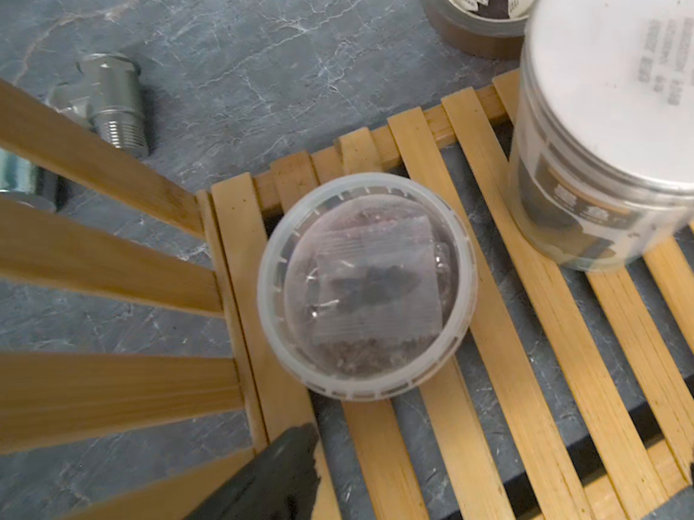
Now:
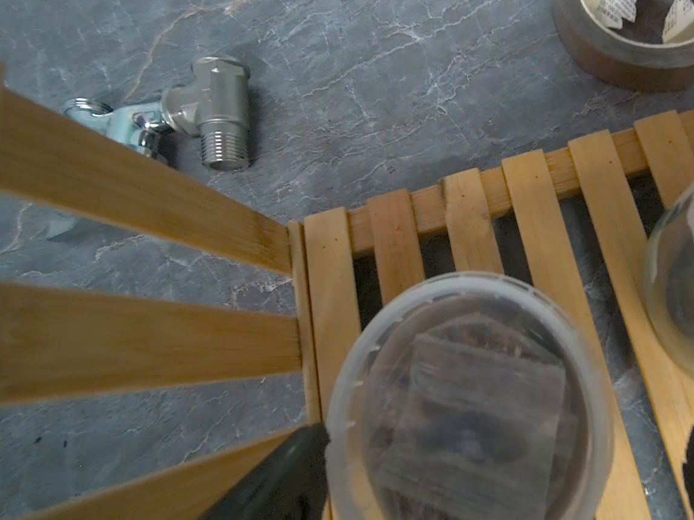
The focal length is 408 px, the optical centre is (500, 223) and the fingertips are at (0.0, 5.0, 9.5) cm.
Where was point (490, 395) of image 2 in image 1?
[384, 251]
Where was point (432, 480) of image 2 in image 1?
[356, 324]
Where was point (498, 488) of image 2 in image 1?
[406, 309]
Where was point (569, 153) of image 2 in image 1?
[443, 108]
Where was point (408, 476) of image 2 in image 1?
[337, 328]
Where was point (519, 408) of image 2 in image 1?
[406, 253]
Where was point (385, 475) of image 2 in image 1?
[319, 335]
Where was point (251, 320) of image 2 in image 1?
[170, 260]
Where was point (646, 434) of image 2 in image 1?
[526, 315]
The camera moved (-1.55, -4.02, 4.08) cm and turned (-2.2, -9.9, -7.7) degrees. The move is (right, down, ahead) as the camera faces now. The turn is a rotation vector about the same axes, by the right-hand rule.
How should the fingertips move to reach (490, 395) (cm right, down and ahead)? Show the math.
Match in image 1: (384, 251)
Lens distortion: small
Corrected for the turn = (384, 251) rotated by (2.2, 9.9, 7.7) degrees = (456, 224)
Parallax in y = 224 - 395 = -171 px
Pixels from centre = 224 - 223 = 1 px
Depth = (focal length × move down - pixels from centre × move ahead) / parallax = (408 × (-4.02) - 1 × 4.08) / (-171) = (-1640.16 - 4.08) / (-171) = -1644.24 / (-171) = 9.6 cm
Right of the camera ≈ -0.2 cm
Down from the camera ≈ 3.8 cm
From the fingertips = (right, down, depth) - fingertips = (-0.2, 3.8, 9.6) - (0.0, 5.0, 9.5) = (-0.2, -1.2, 0.1) cm
Is that point where the fingertips would close? maybe
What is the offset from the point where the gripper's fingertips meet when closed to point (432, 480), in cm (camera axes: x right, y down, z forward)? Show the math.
Match in image 1: (356, 324)
Lens distortion: small
Corrected for the turn = (356, 324) rotated by (2.2, 9.9, 7.7) degrees = (422, 289)
Parallax in y = 289 - 480 = -191 px
Pixels from centre = 289 - 223 = 66 px
Depth = (focal length × move down - pixels from centre × move ahead) / parallax = (408 × (-4.02) - 66 × 4.08) / (-191) = (-1640.16 - 269.28) / (-191) = -1909.44 / (-191) = 10.0 cm
Right of the camera ≈ -1.7 cm
Down from the camera ≈ 5.9 cm
From the fingertips = (right, down, depth) - fingertips = (-1.7, 5.9, 10.0) - (0.0, 5.0, 9.5) = (-1.7, 0.9, 0.5) cm
Is that point where the fingertips would close? yes
